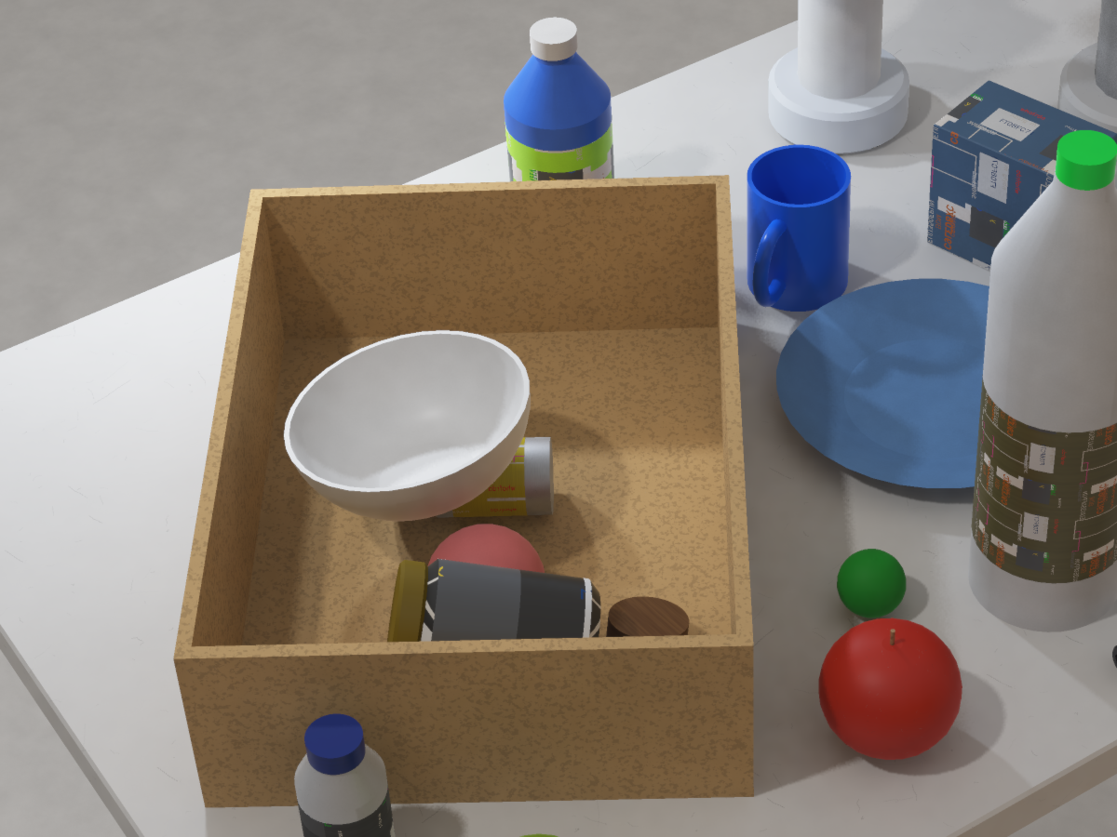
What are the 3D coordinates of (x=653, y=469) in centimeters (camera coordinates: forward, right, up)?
(165.5, 5.9, -3.1)

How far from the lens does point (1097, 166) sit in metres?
1.356

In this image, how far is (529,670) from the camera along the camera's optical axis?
1398mm

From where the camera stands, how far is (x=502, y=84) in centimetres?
323.8

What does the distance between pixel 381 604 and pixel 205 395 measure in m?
0.231

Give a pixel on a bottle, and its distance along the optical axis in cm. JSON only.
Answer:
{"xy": [1052, 405], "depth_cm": 142.7}

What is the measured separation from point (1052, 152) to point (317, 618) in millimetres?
556

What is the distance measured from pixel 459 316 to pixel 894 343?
281 mm

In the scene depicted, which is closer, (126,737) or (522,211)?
(126,737)

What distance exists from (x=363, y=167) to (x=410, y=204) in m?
1.454

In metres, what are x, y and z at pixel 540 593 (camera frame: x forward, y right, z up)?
(1.450, -0.010, -0.094)

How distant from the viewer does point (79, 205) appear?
3.101 metres

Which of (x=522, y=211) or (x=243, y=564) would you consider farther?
(x=522, y=211)

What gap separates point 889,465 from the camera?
5.357 ft

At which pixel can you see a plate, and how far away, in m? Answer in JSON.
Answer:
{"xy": [892, 380], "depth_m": 1.703}

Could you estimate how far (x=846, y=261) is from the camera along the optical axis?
1763mm

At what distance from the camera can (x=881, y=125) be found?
1.876 meters

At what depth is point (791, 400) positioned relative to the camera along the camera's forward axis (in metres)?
1.673

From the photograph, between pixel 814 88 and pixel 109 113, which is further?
pixel 109 113
